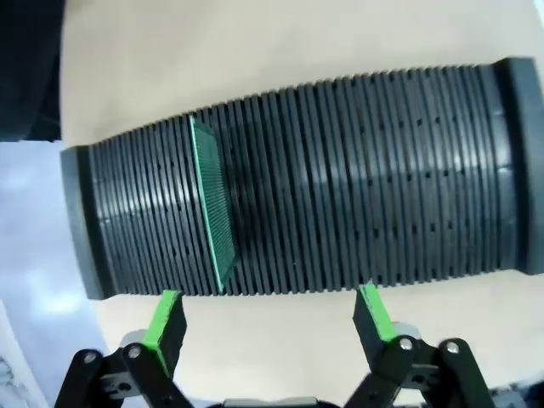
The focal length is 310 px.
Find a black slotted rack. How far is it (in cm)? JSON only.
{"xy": [393, 178], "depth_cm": 22.6}
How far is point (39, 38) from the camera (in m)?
0.310
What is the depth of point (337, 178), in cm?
23.7
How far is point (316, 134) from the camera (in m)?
0.237
